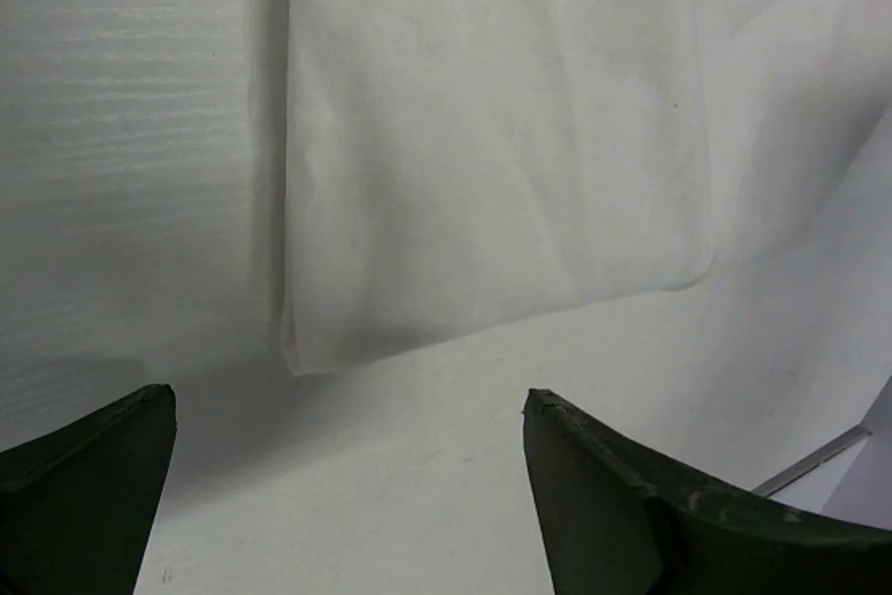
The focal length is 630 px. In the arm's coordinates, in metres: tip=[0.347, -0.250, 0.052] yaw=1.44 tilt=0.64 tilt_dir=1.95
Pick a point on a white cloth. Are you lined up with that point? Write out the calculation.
White cloth: pixel (534, 125)
Where the gripper would land if lowered straight down: (282, 334)
Offset right in the picture: about 0.083 m
Offset up in the picture: about 0.045 m
Picture right, in the arm's axes = (cos(yaw), sin(yaw)) = (cos(1.44), sin(1.44)) = (0.130, 0.991)
Picture up, in the arm's axes = (-sin(yaw), cos(yaw)) = (-0.991, 0.130)
Move = offset right * picture right + offset up * picture up = 0.083 * (0.130, 0.991) + 0.045 * (-0.991, 0.130) = (-0.034, 0.088) m
Target = tip + move = (0.347, -0.250) + (-0.034, 0.088) = (0.313, -0.162) m
Distance to move = sqrt((-0.034)^2 + 0.088^2) = 0.094 m
Lined up (within 0.02 m)? 0.094 >= 0.02, so no
